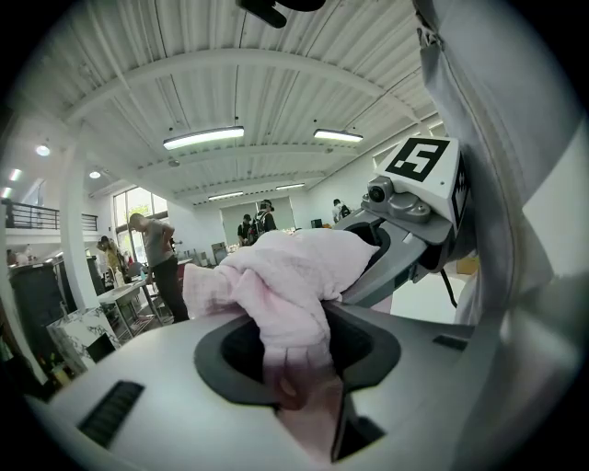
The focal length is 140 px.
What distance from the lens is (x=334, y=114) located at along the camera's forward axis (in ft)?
6.620

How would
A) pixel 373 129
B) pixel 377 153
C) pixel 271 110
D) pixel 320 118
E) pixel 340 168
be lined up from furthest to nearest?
pixel 340 168
pixel 377 153
pixel 373 129
pixel 320 118
pixel 271 110

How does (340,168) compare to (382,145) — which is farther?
(340,168)

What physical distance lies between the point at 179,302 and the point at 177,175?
2938mm

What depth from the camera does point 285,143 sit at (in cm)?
279.2

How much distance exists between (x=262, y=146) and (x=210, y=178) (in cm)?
193.9

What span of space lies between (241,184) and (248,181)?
230 millimetres

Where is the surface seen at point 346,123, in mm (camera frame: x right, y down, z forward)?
(1060, -2290, 2317)

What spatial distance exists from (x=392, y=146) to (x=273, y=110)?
3094 mm

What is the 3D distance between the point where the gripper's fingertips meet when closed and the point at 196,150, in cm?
319.7

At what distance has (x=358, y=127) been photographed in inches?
96.89

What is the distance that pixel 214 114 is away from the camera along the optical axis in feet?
4.764

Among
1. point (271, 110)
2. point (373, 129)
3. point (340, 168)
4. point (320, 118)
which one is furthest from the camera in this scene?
point (340, 168)

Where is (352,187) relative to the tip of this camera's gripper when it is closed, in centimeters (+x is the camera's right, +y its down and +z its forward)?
(195.3, -169.1, 433.7)

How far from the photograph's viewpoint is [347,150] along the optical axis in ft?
11.309

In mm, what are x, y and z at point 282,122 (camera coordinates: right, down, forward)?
(-227, -1984, 2065)

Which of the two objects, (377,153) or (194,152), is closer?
(194,152)

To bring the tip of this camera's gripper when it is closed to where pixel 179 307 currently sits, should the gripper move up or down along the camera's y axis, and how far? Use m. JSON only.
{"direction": "down", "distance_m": 0.887}

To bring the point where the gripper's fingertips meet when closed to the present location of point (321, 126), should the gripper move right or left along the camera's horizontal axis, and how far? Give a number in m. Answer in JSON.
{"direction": "right", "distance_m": 0.527}

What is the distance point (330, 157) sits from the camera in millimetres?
3982

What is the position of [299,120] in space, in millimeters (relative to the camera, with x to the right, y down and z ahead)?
(82, -2049, 2065)

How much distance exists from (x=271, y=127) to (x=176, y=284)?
2.866m

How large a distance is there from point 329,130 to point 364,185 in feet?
8.051

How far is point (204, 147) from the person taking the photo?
2.101 m

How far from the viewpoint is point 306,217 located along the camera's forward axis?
19.278ft

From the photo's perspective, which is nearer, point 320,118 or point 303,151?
point 320,118

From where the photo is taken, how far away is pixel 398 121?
2174 millimetres
